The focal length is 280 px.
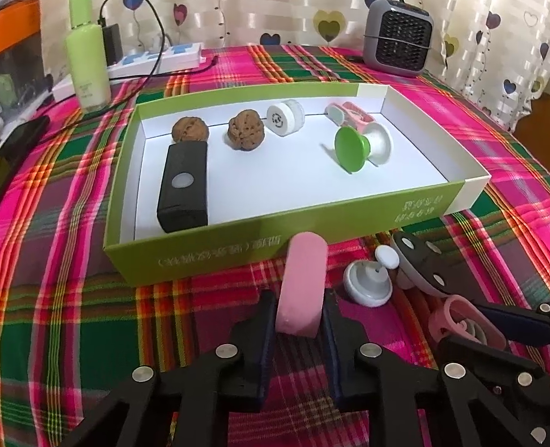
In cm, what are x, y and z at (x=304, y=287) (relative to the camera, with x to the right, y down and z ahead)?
(1.1, 2.5, 10.7)

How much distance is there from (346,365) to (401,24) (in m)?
0.459

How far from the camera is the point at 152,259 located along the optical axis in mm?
113

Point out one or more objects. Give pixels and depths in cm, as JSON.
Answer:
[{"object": "white pin tag", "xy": [367, 283], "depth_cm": 11.7}, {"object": "green-walled box", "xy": [225, 241], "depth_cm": 11.9}, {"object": "white wheel", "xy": [284, 117], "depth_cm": 19.9}, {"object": "pink eraser-like block", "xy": [302, 281], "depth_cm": 10.9}, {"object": "green-and-white spool", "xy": [357, 147], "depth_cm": 17.5}]

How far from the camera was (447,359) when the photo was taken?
0.325 feet

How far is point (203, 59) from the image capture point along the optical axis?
1.202 feet

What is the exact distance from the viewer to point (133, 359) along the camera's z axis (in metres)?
0.104

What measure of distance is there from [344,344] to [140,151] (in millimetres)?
191

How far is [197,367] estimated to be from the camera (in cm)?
7.0

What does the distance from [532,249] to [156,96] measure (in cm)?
40.2

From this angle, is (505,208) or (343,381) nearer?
(343,381)

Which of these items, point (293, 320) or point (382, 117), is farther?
point (382, 117)

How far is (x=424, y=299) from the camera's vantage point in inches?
5.06

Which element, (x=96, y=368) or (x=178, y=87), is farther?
(x=178, y=87)

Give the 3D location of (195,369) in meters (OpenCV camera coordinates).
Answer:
(-0.024, 0.042, 0.069)

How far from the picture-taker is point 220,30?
428mm

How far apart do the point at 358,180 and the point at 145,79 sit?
32.9cm

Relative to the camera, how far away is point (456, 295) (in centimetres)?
11.1
